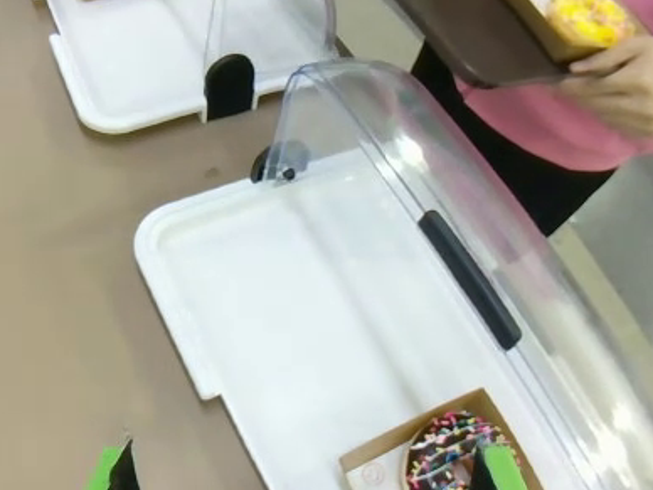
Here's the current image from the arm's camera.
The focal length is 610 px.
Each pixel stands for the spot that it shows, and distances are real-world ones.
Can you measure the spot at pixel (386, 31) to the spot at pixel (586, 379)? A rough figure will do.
215cm.
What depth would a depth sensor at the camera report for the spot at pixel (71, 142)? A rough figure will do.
58cm.
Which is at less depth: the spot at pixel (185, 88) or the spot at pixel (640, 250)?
The spot at pixel (185, 88).
